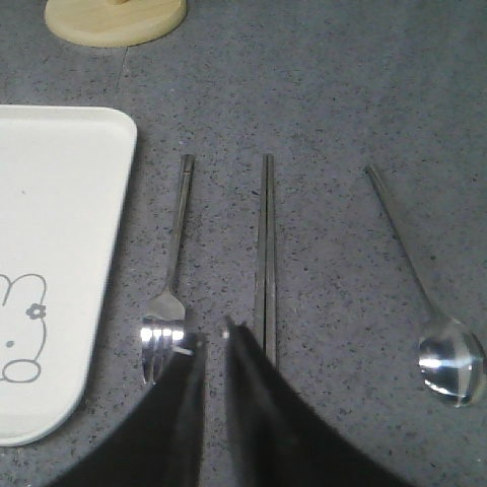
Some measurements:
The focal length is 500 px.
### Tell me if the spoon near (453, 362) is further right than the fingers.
Yes.

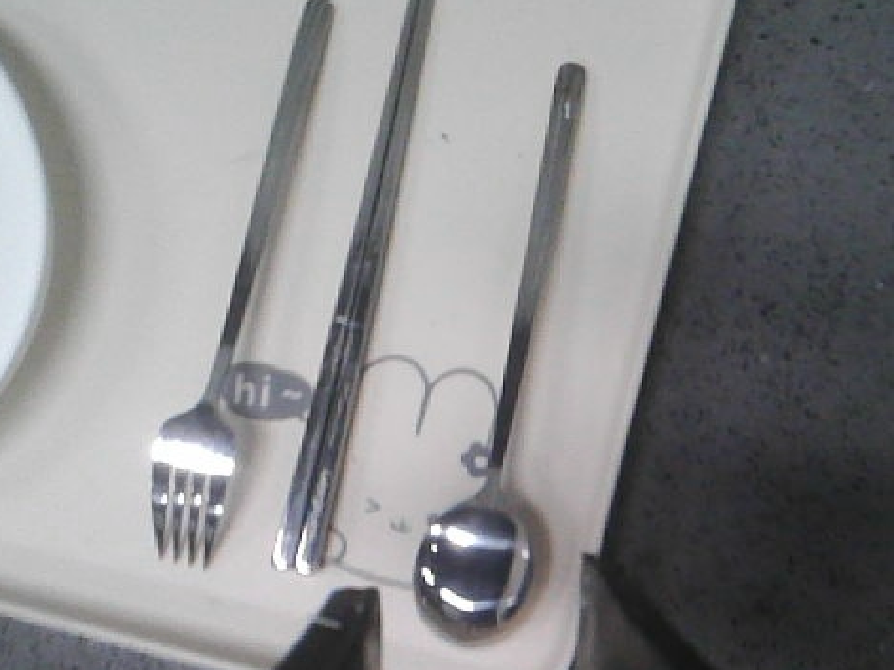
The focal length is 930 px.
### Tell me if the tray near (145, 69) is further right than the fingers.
No.

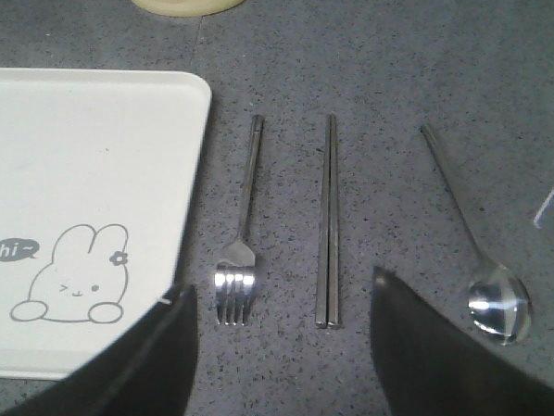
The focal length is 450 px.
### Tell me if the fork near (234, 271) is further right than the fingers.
No.

